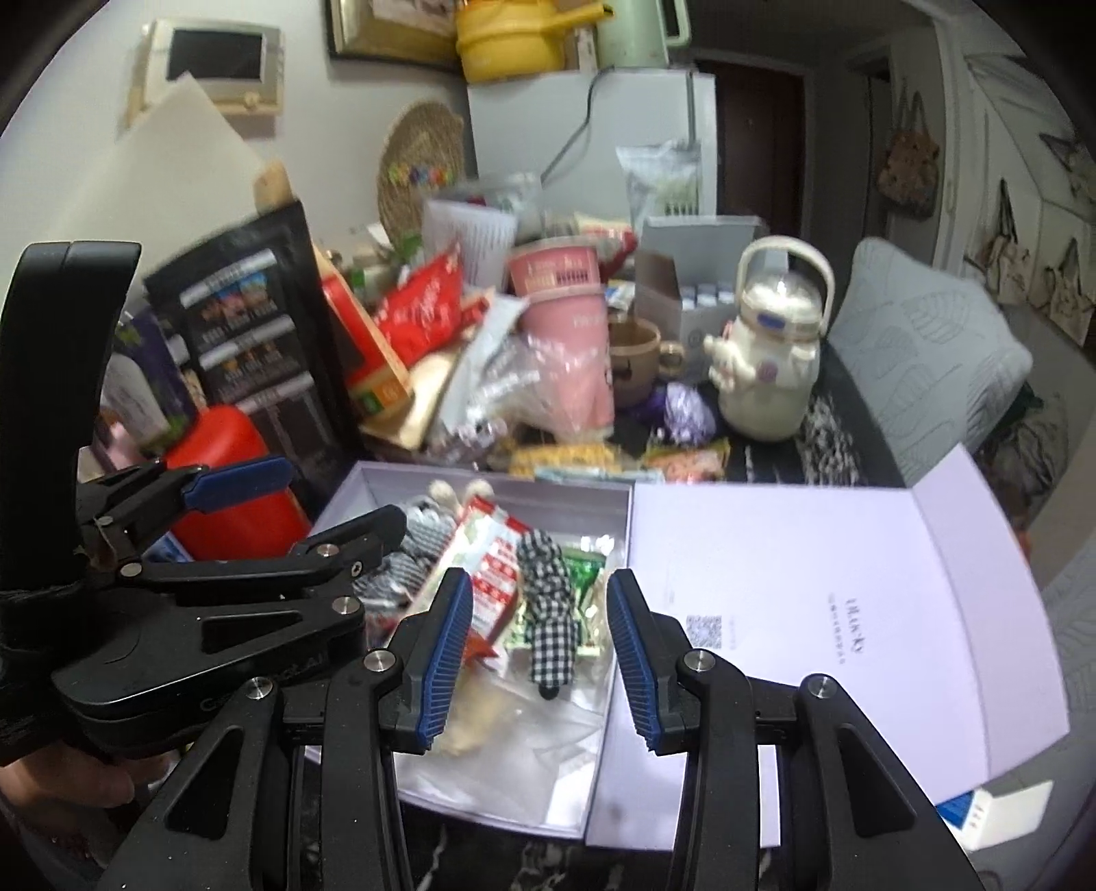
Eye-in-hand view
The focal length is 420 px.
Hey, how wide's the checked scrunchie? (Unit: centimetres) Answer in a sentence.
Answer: The physical width of the checked scrunchie comes out to 3.1 cm.
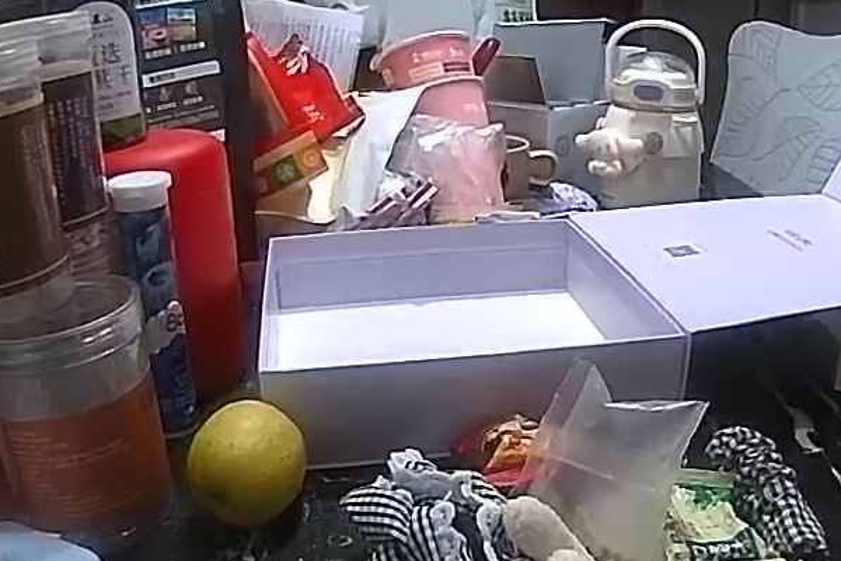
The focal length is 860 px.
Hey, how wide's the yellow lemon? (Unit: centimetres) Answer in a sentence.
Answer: The physical width of the yellow lemon comes out to 5.4 cm.
